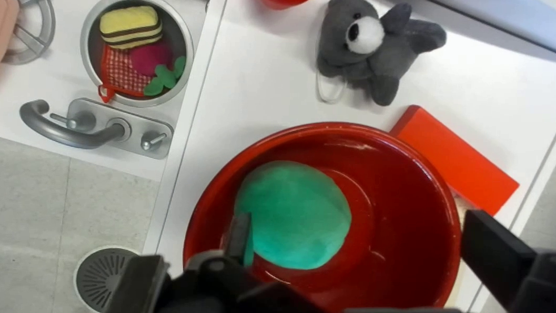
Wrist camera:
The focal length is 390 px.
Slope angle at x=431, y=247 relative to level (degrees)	68
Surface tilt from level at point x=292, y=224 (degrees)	6
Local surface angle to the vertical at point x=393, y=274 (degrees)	31
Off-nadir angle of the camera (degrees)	11
